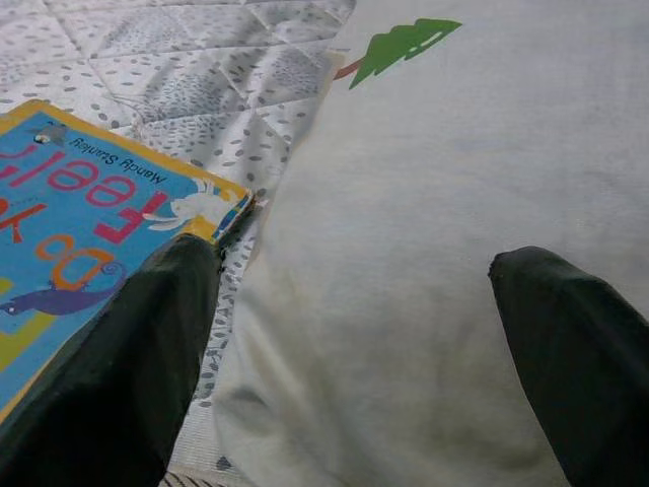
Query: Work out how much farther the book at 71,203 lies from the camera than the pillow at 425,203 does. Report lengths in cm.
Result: 10.7
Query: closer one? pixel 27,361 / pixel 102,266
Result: pixel 27,361
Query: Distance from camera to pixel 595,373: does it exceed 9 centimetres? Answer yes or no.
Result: no
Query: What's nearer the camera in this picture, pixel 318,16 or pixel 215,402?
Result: pixel 215,402
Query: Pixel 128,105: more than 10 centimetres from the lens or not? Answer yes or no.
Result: yes
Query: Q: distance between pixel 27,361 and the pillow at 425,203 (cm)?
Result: 16.6
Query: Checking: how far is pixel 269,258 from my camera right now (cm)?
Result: 15.5
